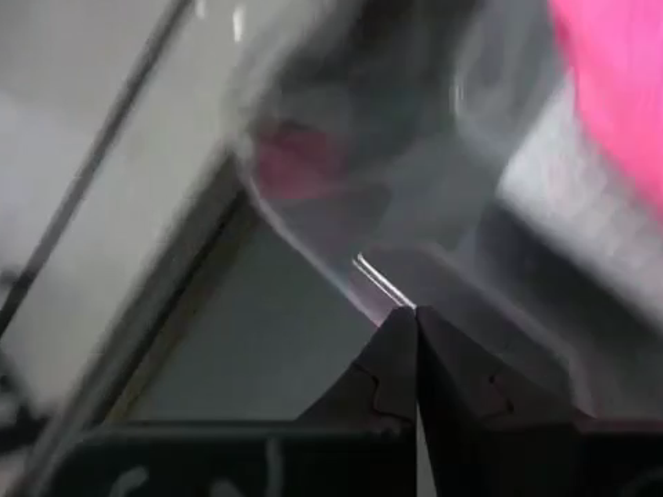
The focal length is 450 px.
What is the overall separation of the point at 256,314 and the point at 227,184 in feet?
0.221

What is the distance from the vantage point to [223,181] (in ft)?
0.752

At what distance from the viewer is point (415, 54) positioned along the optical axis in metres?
0.204

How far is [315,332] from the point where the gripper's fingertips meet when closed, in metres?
0.116

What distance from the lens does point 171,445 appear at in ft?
0.119

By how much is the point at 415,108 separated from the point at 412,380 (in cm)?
16.4

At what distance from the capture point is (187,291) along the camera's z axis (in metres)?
0.248

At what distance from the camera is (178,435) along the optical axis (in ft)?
0.118

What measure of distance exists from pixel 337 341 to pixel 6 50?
205.9 centimetres

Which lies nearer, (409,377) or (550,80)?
(409,377)

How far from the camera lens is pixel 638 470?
34 mm

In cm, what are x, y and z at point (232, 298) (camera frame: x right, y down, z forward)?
(-5.1, 2.7, 24.1)

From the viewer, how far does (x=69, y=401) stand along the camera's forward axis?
0.261 metres

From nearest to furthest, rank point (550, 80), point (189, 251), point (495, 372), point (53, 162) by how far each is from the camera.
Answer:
point (495, 372) → point (550, 80) → point (189, 251) → point (53, 162)

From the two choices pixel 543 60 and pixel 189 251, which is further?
pixel 189 251

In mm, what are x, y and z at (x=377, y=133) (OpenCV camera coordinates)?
(22, -54, 209)

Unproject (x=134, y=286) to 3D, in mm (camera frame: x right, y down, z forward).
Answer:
(-103, 20, 245)

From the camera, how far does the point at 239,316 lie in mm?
238

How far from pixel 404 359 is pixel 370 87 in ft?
0.534

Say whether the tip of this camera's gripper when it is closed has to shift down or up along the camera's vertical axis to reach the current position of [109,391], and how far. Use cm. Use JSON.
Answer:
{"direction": "down", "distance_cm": 5.9}

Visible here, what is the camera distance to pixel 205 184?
0.230 meters

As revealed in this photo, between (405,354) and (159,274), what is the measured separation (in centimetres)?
19.2

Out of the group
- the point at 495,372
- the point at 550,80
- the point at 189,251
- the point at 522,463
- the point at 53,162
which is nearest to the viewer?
the point at 522,463

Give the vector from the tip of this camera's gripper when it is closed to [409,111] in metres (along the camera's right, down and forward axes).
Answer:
(0.016, -0.084, 0.098)

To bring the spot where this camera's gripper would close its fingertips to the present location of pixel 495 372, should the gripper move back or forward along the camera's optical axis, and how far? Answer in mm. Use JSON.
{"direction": "back", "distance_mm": 39}

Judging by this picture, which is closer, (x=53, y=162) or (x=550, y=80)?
(x=550, y=80)

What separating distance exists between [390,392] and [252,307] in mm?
178
